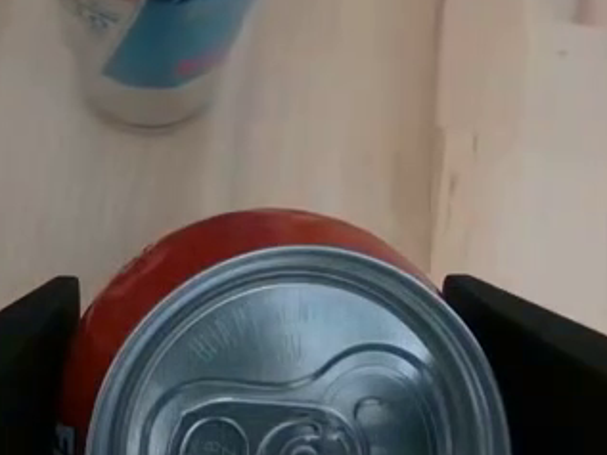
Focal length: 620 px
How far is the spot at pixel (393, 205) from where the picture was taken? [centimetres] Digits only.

30.1

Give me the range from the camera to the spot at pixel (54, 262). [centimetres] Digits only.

21.5

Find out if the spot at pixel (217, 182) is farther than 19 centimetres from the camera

Yes

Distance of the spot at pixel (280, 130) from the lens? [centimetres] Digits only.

28.9

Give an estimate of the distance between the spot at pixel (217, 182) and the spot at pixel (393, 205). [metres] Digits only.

0.100

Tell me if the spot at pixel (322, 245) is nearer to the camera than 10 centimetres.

Yes

